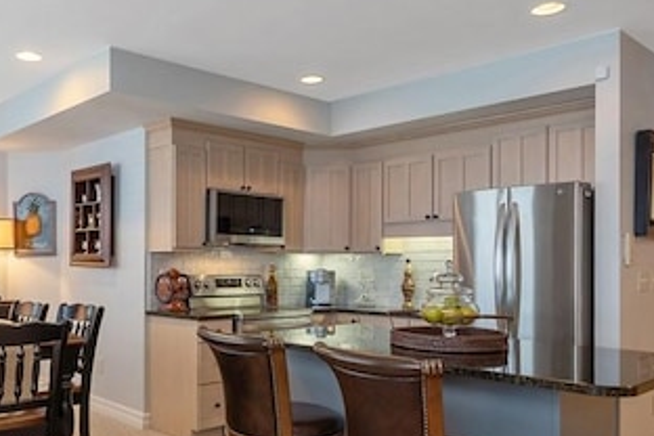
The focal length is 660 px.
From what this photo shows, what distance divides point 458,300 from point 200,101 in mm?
2424

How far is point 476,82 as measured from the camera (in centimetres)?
460

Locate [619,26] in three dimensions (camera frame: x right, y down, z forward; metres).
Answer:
(1.54, -1.02, 3.97)

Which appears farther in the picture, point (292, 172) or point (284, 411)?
point (292, 172)

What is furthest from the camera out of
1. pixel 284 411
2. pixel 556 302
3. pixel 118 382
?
pixel 118 382

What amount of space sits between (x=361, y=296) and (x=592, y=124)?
246 cm

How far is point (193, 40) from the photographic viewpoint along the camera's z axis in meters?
3.90

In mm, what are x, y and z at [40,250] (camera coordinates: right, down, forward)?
(-2629, 295, 5707)

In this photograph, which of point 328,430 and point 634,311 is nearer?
point 328,430

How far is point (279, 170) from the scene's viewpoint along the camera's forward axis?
5618mm

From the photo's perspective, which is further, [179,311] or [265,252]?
[265,252]

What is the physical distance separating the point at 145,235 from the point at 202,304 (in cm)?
75

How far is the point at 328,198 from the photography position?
587cm

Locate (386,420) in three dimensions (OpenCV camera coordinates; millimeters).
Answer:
(181, 650, 2108)

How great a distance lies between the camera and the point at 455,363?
95.0 inches

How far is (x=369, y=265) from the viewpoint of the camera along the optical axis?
6151 millimetres

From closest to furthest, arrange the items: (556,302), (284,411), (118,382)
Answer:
1. (284,411)
2. (556,302)
3. (118,382)

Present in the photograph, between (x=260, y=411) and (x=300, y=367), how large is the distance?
0.70 meters

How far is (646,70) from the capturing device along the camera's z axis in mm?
4338

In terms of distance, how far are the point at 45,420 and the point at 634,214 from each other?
3386mm

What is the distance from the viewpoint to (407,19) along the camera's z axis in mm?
3730

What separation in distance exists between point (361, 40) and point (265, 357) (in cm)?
224

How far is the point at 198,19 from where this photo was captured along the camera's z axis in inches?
141
